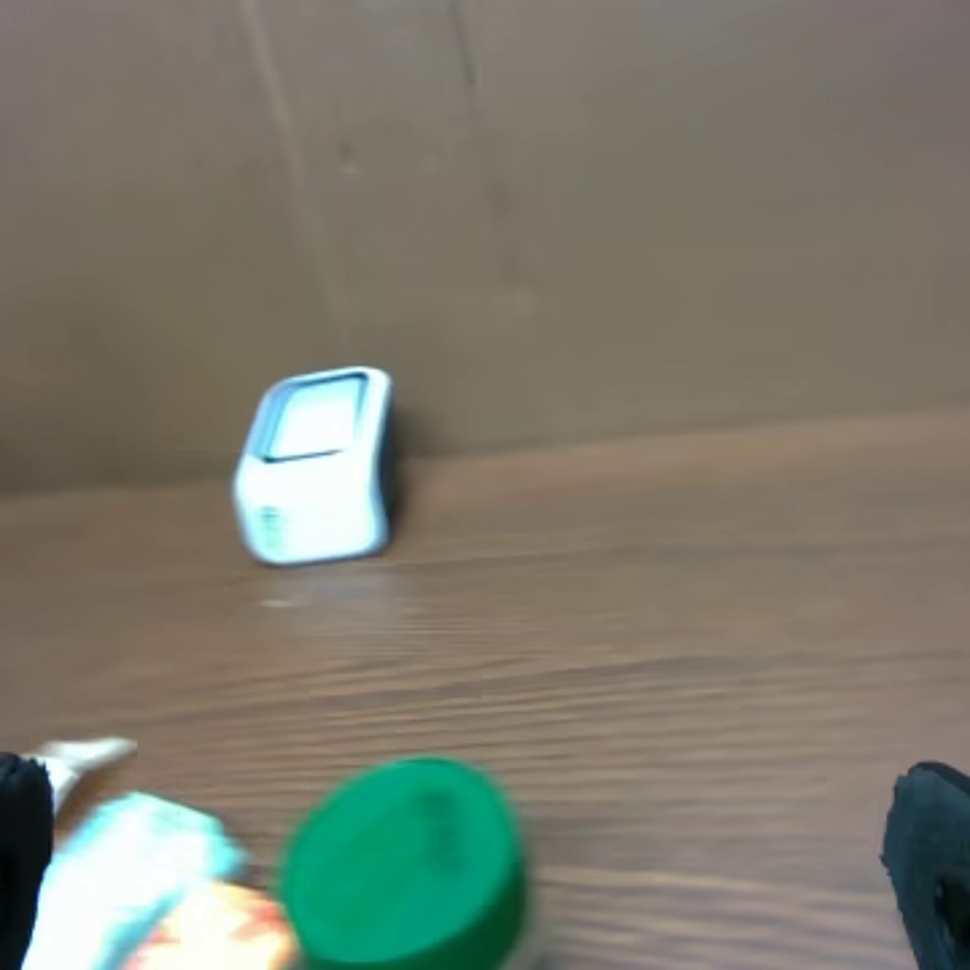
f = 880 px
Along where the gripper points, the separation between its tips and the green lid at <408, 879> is 87 millimeters.
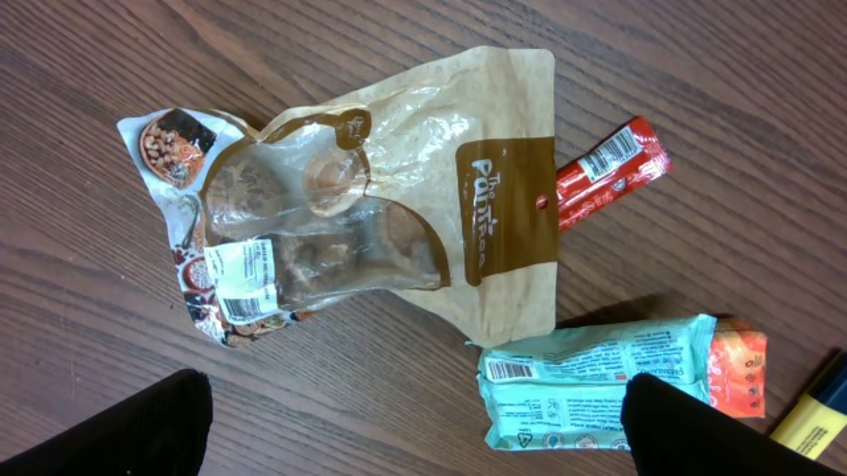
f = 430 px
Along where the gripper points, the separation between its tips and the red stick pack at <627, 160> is 155 millimeters.
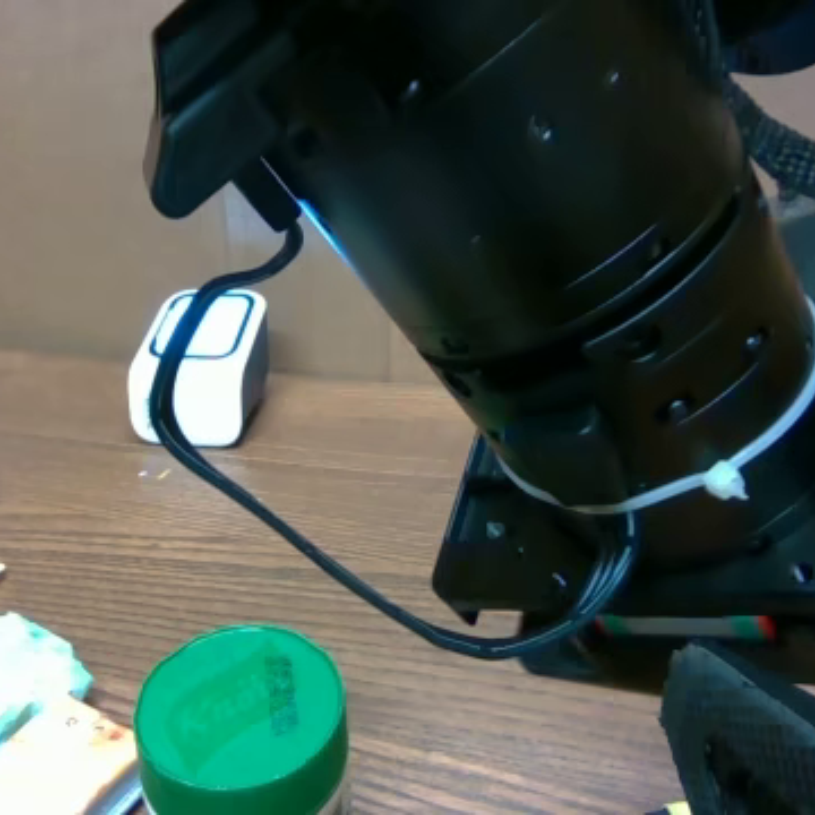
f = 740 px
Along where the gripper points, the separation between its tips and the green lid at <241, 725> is 88 millimeters.
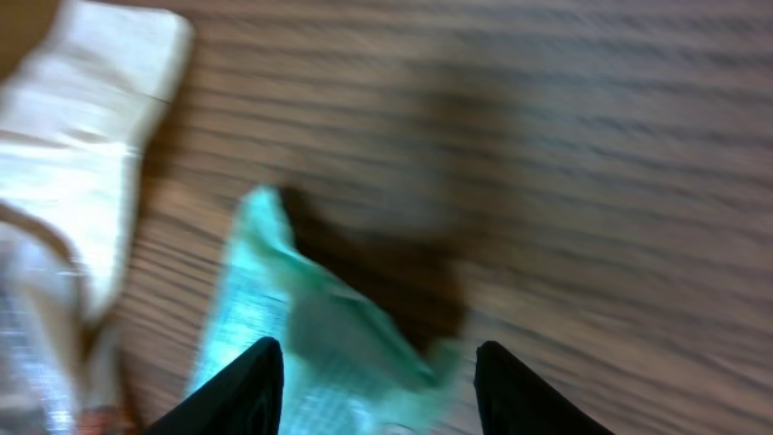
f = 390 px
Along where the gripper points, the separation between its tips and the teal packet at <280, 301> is 20 millimeters.
